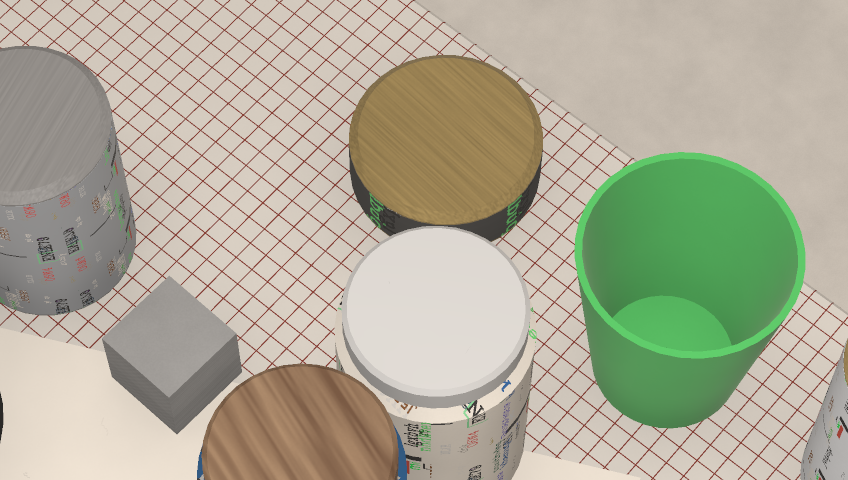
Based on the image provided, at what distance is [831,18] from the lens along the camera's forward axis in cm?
198.2

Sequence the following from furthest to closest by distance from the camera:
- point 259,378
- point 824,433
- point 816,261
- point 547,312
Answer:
point 816,261 → point 547,312 → point 824,433 → point 259,378

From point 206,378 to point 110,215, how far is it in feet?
0.259

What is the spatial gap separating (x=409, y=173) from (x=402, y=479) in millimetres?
193

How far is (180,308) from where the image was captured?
101.7cm

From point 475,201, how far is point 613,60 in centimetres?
93.4

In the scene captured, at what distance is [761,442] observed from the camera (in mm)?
1035

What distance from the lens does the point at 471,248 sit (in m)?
0.930

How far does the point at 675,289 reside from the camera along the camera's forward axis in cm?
105.7

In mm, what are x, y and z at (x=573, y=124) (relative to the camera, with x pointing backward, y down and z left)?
(-1105, -52, -68)

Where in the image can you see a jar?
(443, 349)

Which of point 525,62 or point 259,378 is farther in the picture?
point 525,62

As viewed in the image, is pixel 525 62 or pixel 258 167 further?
pixel 525 62

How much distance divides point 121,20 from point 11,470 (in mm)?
226

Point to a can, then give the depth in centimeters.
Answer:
(445, 148), 105.8 centimeters

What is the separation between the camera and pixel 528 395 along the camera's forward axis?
3.169 feet

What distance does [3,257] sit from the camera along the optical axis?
3.309ft

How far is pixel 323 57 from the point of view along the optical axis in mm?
1120

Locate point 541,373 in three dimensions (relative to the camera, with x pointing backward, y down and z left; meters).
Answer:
(-1.048, 0.057, -0.051)
